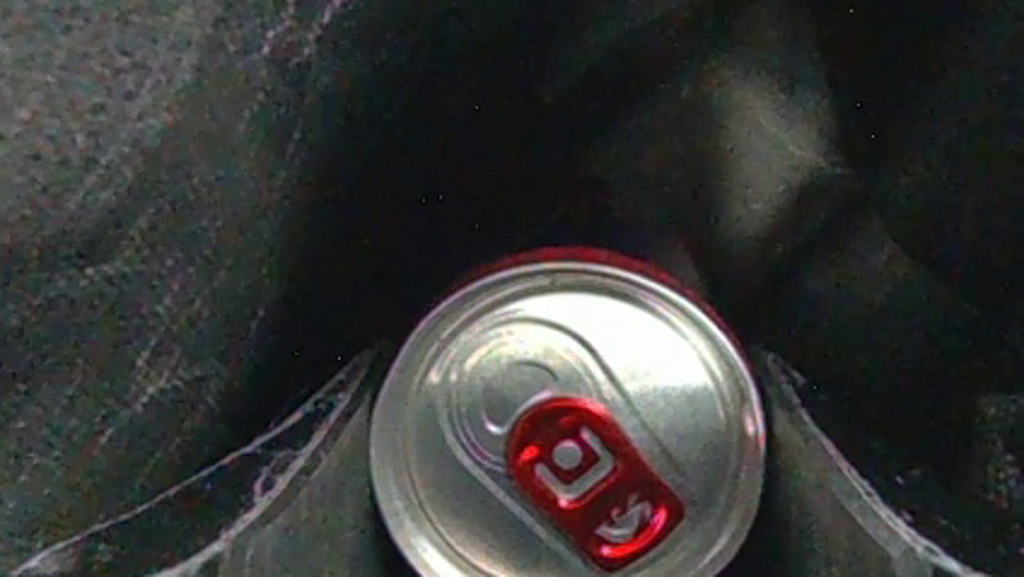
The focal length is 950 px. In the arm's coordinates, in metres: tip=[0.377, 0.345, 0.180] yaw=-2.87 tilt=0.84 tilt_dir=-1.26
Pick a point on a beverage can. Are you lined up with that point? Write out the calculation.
Beverage can: at (571, 474)
Spot straight below the gripper: (575, 377)
Offset right in the image ≈ 0.001 m
Offset up in the image ≈ -0.008 m
Image right, in the arm's axes = (cos(yaw), sin(yaw)) = (cos(-2.87), sin(-2.87)) = (-0.963, -0.268)
Image up, in the arm's axes = (-sin(yaw), cos(yaw)) = (0.268, -0.963)
Move = offset right × image right + offset up × image up = 0.001 × (-0.963, -0.268) + (-0.008) × (0.268, -0.963) = (-0.003, 0.007) m
New position = tip + move = (0.377, 0.345) + (-0.003, 0.007) = (0.374, 0.352) m
Length of the move = √((-0.003)² + 0.007²) = 0.008 m
Lined up (within 0.02 m)? 0.008 < 0.02, so yes
